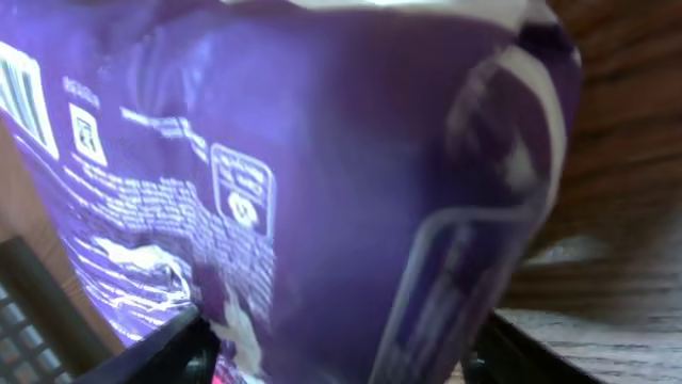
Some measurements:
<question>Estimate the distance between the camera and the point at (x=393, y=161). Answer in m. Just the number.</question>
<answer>0.053</answer>
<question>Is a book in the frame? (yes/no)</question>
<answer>No</answer>
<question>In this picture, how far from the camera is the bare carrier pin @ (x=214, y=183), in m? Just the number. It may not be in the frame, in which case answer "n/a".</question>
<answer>n/a</answer>
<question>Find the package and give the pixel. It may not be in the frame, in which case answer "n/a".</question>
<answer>(x=321, y=160)</answer>
